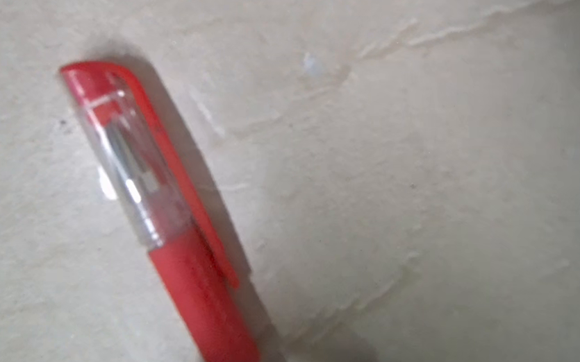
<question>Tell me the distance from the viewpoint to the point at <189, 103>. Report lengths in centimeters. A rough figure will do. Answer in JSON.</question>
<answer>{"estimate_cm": 9}</answer>
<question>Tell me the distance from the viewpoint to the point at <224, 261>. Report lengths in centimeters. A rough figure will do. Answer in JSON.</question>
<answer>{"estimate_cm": 9}</answer>
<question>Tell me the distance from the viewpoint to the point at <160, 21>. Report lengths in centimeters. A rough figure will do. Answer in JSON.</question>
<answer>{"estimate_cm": 9}</answer>
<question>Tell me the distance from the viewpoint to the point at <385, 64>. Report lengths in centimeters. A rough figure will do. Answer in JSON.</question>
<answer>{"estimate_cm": 8}</answer>
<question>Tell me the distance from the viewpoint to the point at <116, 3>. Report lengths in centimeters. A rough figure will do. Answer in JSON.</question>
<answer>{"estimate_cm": 9}</answer>
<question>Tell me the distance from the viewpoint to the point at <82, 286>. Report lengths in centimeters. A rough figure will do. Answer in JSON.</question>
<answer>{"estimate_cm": 10}</answer>
